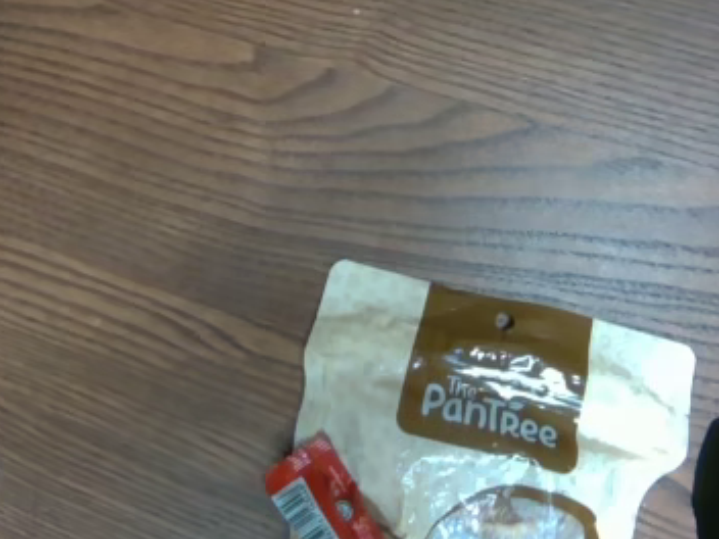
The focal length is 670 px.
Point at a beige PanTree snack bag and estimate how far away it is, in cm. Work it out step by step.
Pixel: (497, 405)
Endpoints: (303, 406), (650, 485)
Size in pixels = √((650 − 303)² + (485 − 406)²) = 356 px
True size ≈ 14.5 cm
Depth = focal length × true size ÷ size in pixels = 670 × 14.5 ÷ 356 = 27.3 cm
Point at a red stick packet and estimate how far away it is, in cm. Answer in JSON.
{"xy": [315, 495], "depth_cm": 27.2}
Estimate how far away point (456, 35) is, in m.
0.301
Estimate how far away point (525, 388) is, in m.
0.270
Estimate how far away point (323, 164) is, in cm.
30.5
